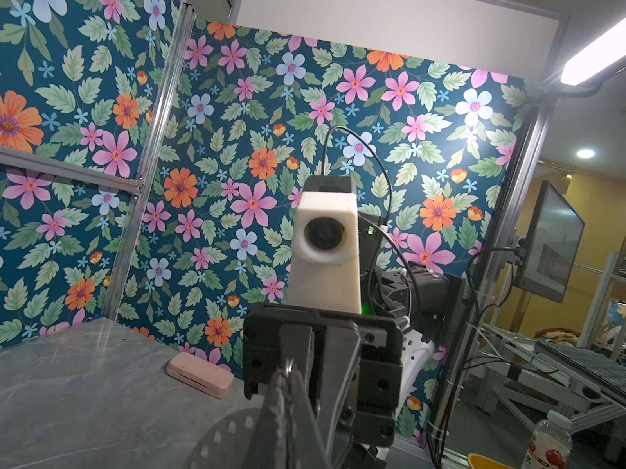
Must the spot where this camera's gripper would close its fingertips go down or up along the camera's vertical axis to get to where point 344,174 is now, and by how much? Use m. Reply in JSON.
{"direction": "up", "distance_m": 0.211}

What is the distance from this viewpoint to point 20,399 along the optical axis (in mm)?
422

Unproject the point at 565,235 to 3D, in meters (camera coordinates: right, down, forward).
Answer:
(0.589, 0.002, 0.678)

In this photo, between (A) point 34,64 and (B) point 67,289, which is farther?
(B) point 67,289

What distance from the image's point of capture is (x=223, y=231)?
31.09 inches

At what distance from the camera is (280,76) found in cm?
77.4

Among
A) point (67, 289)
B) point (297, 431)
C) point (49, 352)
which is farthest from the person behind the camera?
point (67, 289)

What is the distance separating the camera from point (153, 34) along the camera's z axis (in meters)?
0.709

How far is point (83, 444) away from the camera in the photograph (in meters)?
0.397

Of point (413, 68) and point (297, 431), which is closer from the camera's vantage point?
point (297, 431)

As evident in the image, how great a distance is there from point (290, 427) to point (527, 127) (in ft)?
2.892

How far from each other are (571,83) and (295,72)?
630mm

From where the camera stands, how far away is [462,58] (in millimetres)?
841

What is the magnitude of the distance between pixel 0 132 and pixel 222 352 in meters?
0.699

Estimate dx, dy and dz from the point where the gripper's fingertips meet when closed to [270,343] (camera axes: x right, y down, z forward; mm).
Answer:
(-18, 13, 71)

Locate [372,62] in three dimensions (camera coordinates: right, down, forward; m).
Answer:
(0.160, -0.446, 0.751)

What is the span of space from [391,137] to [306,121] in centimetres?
24.4

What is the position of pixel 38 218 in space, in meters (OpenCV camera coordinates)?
(-0.629, -0.035, 0.542)

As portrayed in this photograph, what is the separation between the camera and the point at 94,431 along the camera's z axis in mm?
423

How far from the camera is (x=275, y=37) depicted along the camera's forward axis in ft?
2.549

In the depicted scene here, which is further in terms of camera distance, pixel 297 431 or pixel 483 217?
pixel 483 217

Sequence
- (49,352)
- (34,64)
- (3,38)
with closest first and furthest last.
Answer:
1. (3,38)
2. (34,64)
3. (49,352)

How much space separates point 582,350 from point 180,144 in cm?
114.6

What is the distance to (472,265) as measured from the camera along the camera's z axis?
72.6 centimetres

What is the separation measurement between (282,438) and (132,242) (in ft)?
3.075

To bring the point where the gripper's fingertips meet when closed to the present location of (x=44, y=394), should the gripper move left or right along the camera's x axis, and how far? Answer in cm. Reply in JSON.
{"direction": "left", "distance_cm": 50.3}

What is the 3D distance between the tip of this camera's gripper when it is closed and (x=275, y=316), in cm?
7.2
